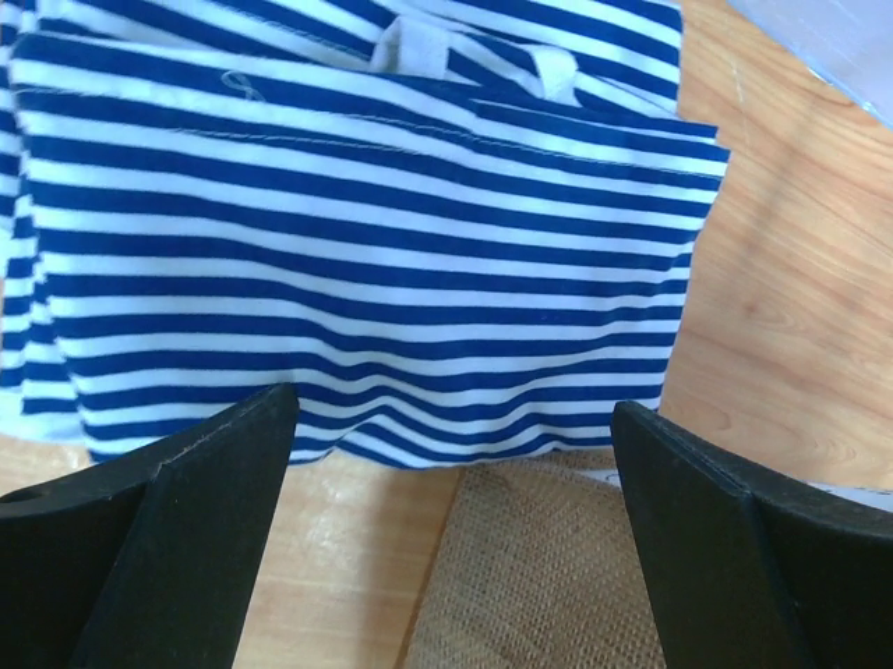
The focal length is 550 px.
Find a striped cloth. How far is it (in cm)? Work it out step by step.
Position in the image: (423, 212)
Opposite edges: (10, 233), (696, 233)
Size in pixels = 696 - 10 = 686 px
Physical size ~ 21.1 cm
Distance = focal length * physical size / size in pixels = 550 * 21.1 / 686 = 16.9 cm
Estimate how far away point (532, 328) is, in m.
0.179
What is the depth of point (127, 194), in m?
0.132
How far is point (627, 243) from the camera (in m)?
0.187
